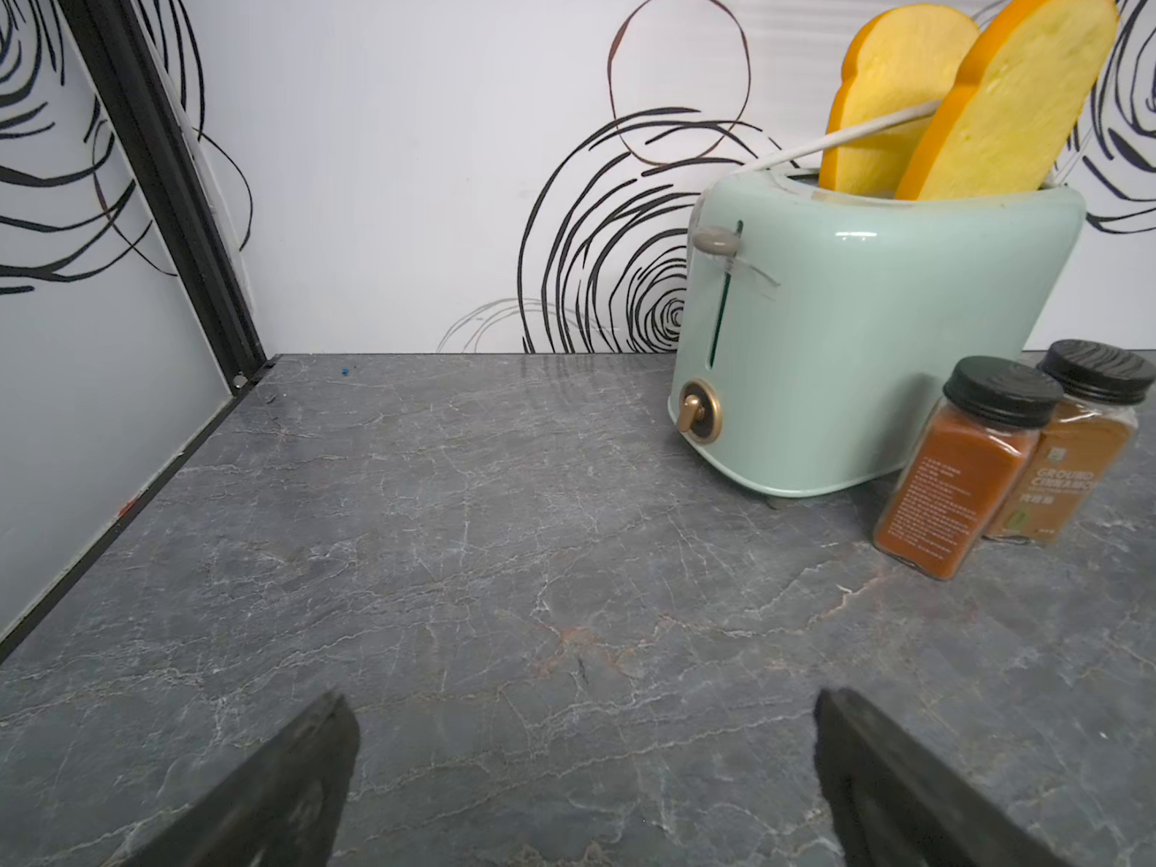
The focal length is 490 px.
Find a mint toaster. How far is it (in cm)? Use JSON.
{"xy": [845, 293], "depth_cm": 22.7}
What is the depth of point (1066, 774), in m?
0.193
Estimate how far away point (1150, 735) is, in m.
0.204
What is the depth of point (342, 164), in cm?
40.9
